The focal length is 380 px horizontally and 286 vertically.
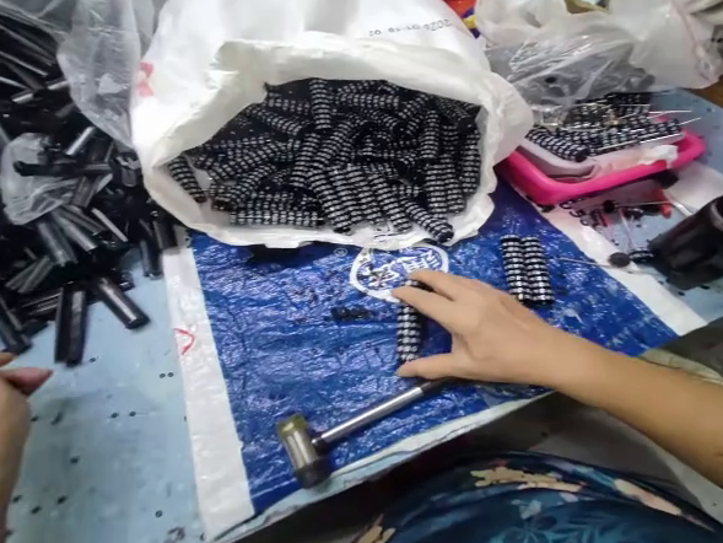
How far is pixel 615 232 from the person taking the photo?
17.26 inches

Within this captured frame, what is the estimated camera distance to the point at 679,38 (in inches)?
11.02

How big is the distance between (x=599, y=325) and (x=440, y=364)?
181 millimetres

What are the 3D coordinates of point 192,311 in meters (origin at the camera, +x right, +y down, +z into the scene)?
(-0.173, 0.051, 0.423)

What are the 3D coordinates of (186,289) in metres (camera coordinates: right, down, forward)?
(-0.187, 0.022, 0.435)

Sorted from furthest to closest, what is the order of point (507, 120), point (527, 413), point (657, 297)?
point (527, 413), point (657, 297), point (507, 120)

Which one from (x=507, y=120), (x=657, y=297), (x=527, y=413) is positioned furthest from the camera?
(x=527, y=413)

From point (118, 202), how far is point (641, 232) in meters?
0.602

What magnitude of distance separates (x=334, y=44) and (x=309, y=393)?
40.0 cm

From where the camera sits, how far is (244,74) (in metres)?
0.298

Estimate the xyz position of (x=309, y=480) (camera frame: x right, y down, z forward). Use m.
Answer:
(-0.037, 0.203, 0.333)

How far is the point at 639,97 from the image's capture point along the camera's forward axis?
0.400 metres

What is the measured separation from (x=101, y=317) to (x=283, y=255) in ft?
0.666

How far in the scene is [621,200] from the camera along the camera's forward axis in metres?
0.467

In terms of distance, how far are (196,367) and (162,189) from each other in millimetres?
219

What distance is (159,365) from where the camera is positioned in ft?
1.344

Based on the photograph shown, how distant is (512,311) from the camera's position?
321 millimetres

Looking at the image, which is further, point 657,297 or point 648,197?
point 648,197

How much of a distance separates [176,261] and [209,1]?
0.389 m

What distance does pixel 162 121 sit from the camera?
40.5 centimetres

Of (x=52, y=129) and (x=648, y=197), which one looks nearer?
(x=52, y=129)

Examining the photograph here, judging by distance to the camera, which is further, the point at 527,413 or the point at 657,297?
the point at 527,413

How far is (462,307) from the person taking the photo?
32.3cm
